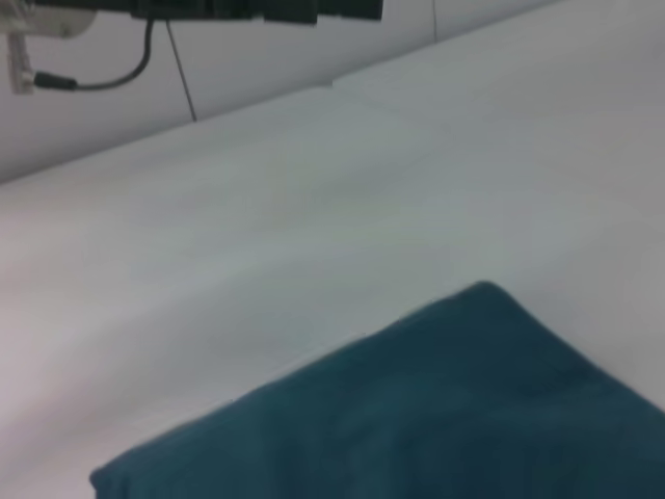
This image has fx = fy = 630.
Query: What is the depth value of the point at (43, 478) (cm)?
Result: approximately 34.2 cm
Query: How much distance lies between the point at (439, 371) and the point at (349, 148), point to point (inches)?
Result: approximately 14.1 in
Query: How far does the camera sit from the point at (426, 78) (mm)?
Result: approximately 813 mm
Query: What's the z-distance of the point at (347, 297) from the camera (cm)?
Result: approximately 43.5 cm
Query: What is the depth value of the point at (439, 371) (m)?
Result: approximately 0.351 m
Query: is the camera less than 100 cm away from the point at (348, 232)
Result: yes
